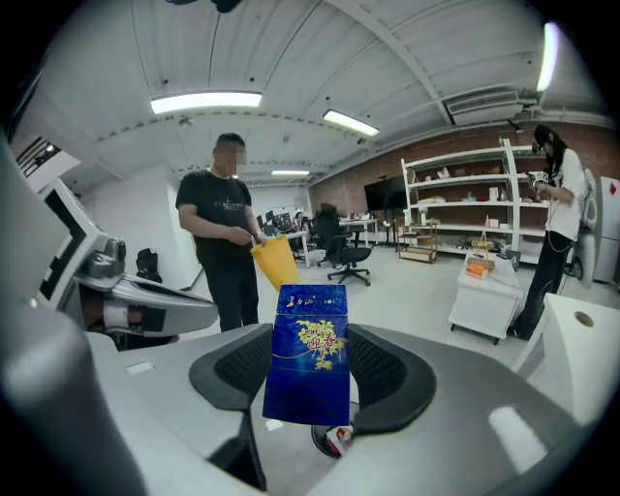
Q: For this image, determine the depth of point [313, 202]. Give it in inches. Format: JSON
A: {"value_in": 242.5}
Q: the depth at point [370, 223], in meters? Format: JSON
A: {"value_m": 4.020}
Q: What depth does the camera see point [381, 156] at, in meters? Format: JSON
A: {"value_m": 3.217}
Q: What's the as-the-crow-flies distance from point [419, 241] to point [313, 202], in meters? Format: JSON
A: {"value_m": 4.563}
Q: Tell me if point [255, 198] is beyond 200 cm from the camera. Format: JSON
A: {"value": true}
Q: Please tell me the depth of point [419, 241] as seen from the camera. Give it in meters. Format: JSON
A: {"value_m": 2.587}
